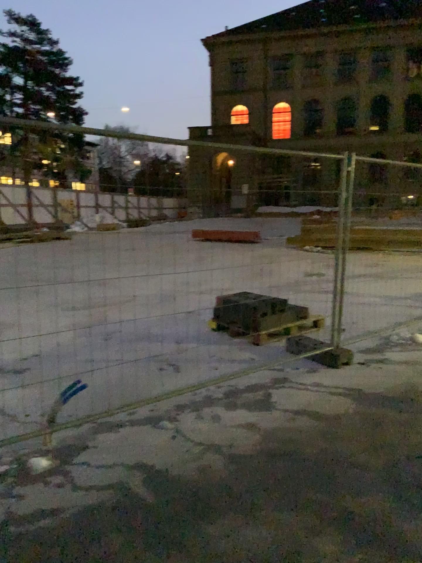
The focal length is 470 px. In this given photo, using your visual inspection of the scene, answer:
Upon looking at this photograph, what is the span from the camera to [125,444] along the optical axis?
2951 mm

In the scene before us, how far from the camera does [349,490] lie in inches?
99.6

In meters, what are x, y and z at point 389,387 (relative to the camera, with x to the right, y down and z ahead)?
(1.52, 0.95, 3.94)

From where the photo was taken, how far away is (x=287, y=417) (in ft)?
11.1

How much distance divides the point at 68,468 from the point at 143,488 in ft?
1.57

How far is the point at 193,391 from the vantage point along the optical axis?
3.79 m

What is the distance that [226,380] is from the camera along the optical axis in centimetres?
403

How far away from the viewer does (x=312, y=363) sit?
448 cm

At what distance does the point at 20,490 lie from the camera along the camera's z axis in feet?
8.05

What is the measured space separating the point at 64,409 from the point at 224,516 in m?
1.61

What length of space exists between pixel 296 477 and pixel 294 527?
0.42m

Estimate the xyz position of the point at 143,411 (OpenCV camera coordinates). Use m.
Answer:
(-0.49, 0.99, 3.41)

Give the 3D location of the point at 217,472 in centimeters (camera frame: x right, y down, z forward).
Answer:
(4, 113, 267)

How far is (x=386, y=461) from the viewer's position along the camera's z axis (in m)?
2.81

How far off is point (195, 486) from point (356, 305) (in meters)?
3.00

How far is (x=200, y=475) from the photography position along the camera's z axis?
2.64 metres
